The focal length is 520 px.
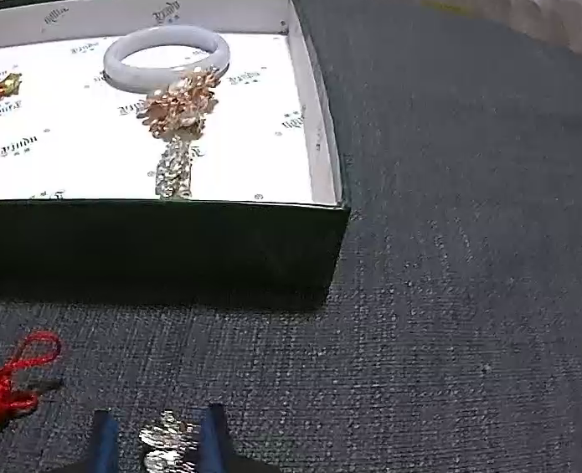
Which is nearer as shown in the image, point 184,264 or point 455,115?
point 184,264

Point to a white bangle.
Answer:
(166,54)

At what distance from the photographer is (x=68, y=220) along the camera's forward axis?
0.444 feet

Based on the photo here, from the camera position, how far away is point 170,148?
0.209m

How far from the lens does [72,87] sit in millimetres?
246

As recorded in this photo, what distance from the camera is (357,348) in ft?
0.492

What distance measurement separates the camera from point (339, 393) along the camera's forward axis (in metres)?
0.138

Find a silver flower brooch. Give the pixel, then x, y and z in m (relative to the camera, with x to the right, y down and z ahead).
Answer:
(170, 450), at (-0.028, 0.052, 0.114)

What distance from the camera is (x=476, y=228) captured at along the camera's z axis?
0.643 feet

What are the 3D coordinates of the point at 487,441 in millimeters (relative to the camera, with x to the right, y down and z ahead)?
(59, 55, 132)

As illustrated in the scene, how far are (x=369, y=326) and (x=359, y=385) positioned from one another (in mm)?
21

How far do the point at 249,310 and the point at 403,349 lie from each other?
49 mm

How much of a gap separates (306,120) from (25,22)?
0.202 m

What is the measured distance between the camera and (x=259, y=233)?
5.63 inches

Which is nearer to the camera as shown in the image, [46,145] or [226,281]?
[226,281]

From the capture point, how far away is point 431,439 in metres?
0.131

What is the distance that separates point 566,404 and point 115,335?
0.145 meters

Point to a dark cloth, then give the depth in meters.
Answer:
(528, 325), 0.164 meters

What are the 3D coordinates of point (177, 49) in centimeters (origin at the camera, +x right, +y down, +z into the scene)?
(-6.0, -11.0, 28.0)

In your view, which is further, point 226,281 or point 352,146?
point 352,146
